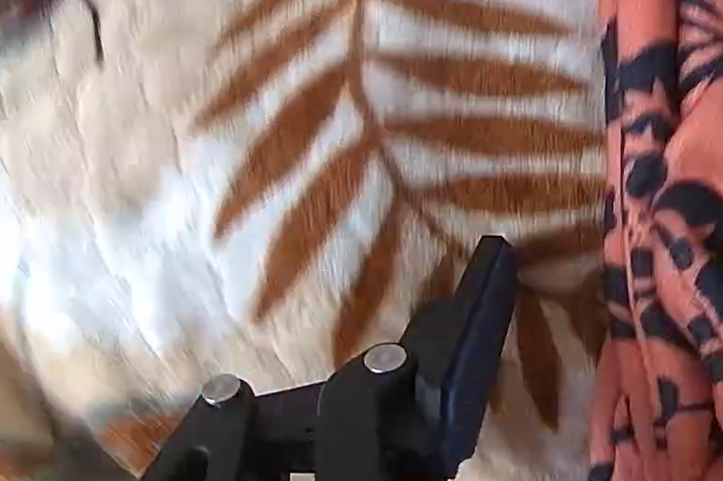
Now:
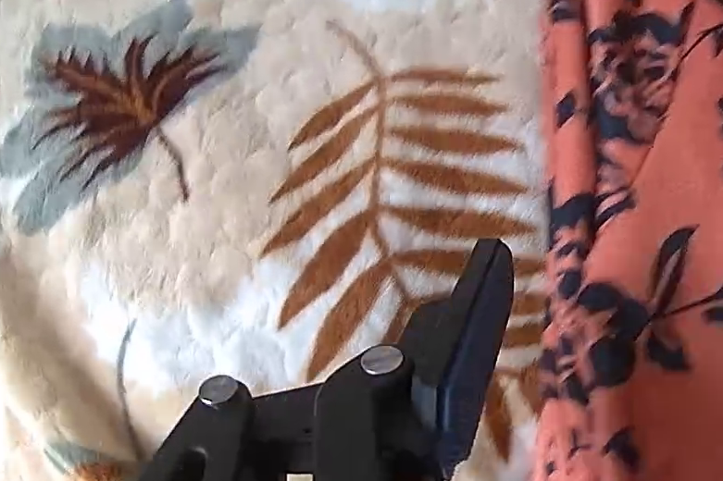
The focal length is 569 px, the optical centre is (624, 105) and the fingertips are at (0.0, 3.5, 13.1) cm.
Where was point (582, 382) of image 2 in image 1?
[675, 315]
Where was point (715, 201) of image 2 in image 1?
out of view
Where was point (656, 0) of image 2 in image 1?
out of view
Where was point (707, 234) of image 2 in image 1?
out of view
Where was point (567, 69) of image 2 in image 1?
out of view
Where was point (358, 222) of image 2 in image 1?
[332, 77]
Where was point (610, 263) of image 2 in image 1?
[704, 153]
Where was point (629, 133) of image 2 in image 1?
out of view
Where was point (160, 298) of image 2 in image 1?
[64, 207]
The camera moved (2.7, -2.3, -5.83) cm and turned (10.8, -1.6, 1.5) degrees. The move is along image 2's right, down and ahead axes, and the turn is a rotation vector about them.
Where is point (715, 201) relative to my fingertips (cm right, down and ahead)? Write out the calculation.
Match in image 1: out of view, so can't triangulate
Depth by eye ≈ 18.1 cm
Right of the camera = (x - centre x) * depth / focal length = (715 - 624) * 18.1 / 569 = 2.9 cm
Down from the camera = (y - centre y) * depth / focal length = (201 - 105) * 18.1 / 569 = 3.1 cm
Offset = (right, down, depth) - fingertips = (2.9, 3.1, 18.1) - (0.0, 3.5, 13.1) = (2.9, -0.4, 5.0) cm
Between the fingers? no
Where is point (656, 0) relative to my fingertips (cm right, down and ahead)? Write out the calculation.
Match in image 1: out of view, so can't triangulate
Depth by eye ≈ 23.1 cm
Right of the camera = (x - centre x) * depth / focal length = (656 - 624) * 23.1 / 569 = 1.3 cm
Down from the camera = (y - centre y) * depth / focal length = (0 - 105) * 23.1 / 569 = -4.3 cm
Offset = (right, down, depth) - fingertips = (1.3, -4.3, 23.1) - (0.0, 3.5, 13.1) = (1.3, -7.8, 10.0) cm
Between the fingers? no
